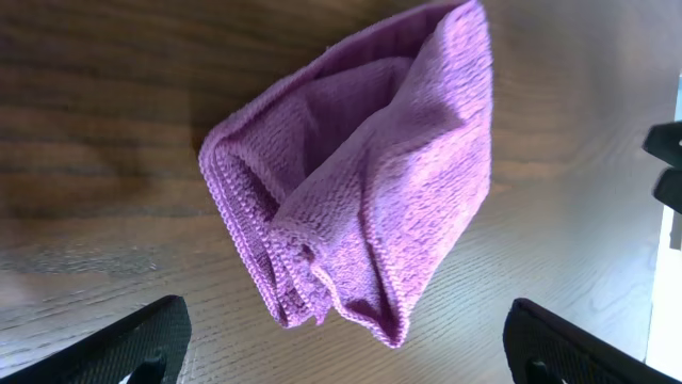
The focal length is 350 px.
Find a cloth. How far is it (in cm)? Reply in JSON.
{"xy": [346, 161], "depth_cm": 12.0}
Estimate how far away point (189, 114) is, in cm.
13.1
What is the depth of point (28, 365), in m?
0.110
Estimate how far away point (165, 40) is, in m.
0.123
